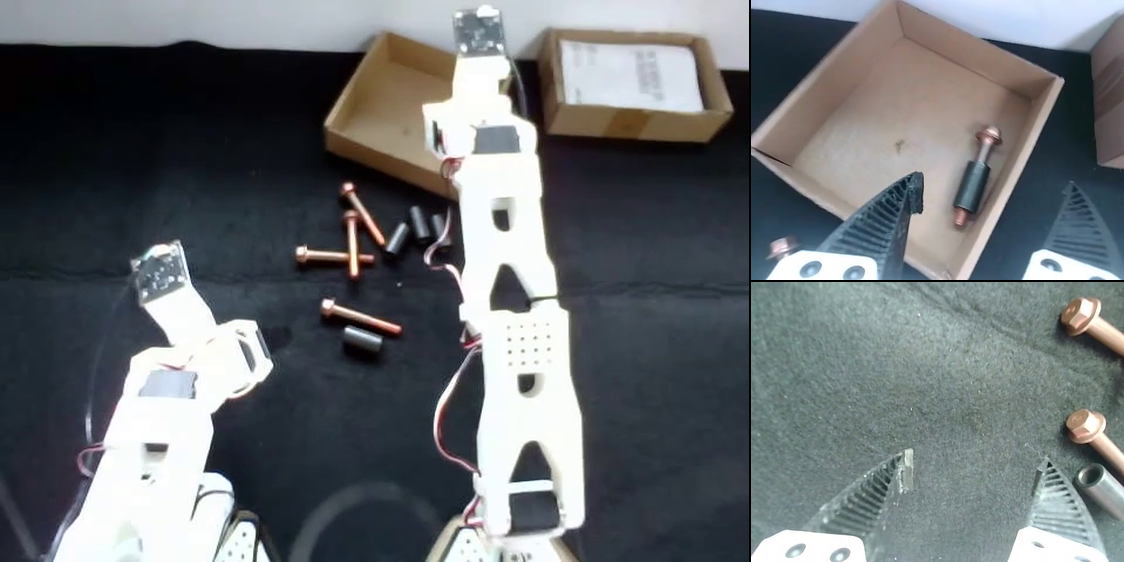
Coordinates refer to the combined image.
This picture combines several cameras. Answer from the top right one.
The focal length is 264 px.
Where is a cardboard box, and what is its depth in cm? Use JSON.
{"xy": [891, 99], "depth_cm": 22.3}
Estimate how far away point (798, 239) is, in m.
0.188
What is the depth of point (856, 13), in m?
0.250
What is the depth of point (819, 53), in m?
0.242
